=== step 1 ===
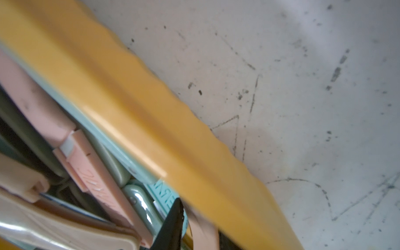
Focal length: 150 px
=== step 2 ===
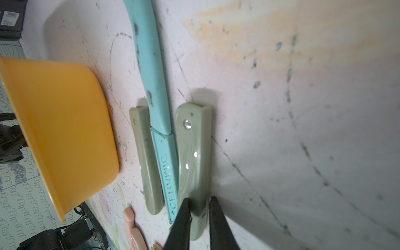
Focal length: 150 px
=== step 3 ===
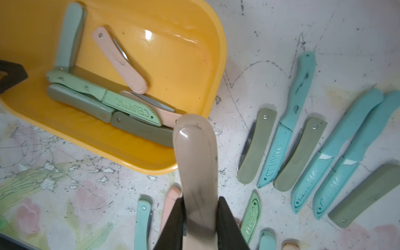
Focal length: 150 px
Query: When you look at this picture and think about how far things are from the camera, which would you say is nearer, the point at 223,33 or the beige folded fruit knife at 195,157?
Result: beige folded fruit knife at 195,157
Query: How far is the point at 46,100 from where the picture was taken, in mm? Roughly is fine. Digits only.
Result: 193
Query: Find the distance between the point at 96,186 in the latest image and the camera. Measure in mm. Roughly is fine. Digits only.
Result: 239
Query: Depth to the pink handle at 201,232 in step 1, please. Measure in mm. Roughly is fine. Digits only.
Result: 97
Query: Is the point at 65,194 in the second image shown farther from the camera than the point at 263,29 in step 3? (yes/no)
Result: no
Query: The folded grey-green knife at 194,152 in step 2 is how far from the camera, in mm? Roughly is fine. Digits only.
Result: 83
